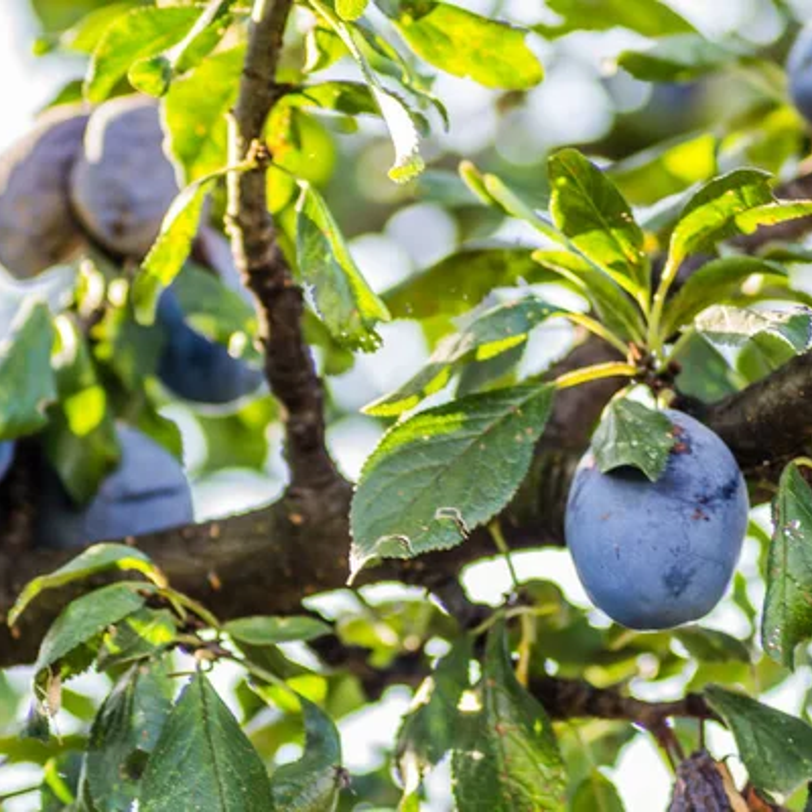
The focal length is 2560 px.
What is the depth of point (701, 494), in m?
0.506
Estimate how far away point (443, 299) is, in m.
0.635
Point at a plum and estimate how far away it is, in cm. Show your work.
Position in the image: (660, 530)
Opposite edges: (603, 610), (723, 443)
Size in pixels = √((723 - 603)² + (610 - 443)²) = 206 px
Physical size ≈ 4.1 cm
Depth = focal length × physical size / size in pixels = 2560 × 4.1 / 206 = 51.0 cm
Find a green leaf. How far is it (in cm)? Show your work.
Position in the image: (445, 474)
Opposite edges: (352, 549), (553, 388)
Size in pixels = √((553 - 352)² + (549 - 388)²) = 258 px
Physical size ≈ 5.2 cm
Depth = focal length × physical size / size in pixels = 2560 × 5.2 / 258 = 51.6 cm
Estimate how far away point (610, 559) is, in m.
0.506
